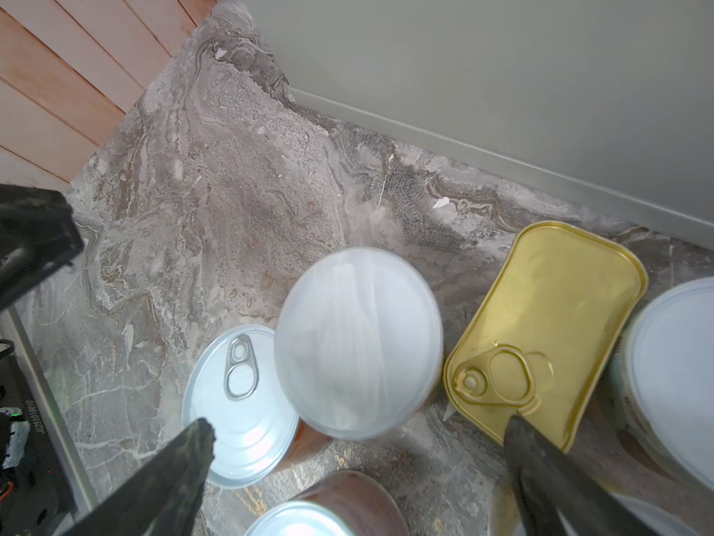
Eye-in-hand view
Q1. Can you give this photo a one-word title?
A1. Cans

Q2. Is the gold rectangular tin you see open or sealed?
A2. Sealed, with its pull tab in place

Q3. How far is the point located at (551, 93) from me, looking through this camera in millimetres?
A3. 148

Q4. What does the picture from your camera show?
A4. Several round cans and a gold rectangular tin stand on a grey-brown marbled surface beside a plain grey panel, with dark gripper parts at the edges of the view.

